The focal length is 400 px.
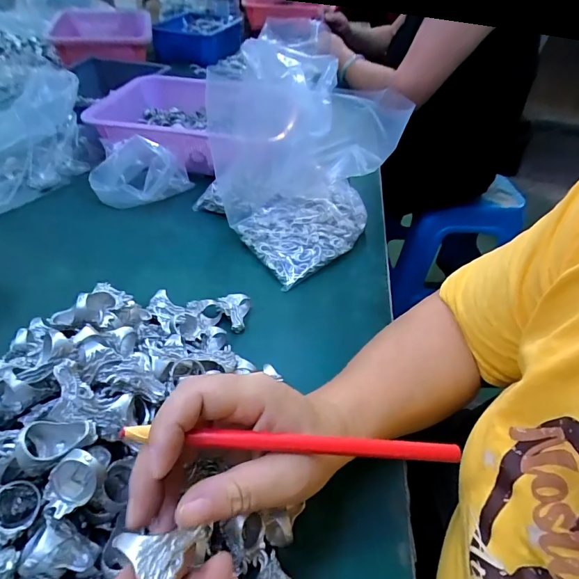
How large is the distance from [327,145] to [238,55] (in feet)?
1.57

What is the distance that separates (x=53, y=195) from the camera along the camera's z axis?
22.26 inches

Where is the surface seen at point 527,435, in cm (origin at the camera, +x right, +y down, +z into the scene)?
(13.1, 8.0, 21.7)

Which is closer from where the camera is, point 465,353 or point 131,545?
point 131,545

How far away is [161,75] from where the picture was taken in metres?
0.64

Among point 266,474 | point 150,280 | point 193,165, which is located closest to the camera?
point 266,474

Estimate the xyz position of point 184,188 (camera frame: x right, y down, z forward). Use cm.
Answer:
(-14.9, -14.4, 56.3)

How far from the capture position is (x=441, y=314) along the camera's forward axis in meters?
0.33

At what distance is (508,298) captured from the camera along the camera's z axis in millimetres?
264

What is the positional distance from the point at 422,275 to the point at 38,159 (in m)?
0.97

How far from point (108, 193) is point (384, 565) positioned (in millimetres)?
508

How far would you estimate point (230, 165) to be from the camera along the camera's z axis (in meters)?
0.51

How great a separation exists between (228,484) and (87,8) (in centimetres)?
147.3

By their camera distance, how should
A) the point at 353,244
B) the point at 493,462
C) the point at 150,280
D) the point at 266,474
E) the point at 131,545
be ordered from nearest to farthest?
the point at 131,545
the point at 266,474
the point at 493,462
the point at 150,280
the point at 353,244

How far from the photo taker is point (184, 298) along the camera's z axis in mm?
407

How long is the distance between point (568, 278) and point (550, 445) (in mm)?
86

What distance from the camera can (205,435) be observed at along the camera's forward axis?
0.20 m

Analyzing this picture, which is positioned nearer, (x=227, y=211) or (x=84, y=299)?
(x=84, y=299)

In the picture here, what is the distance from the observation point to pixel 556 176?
1740 mm

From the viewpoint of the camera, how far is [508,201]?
1.01 metres

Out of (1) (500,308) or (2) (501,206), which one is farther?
(2) (501,206)

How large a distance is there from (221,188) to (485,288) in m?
0.35

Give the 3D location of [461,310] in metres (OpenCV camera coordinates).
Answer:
(0.135, 0.017, 0.311)
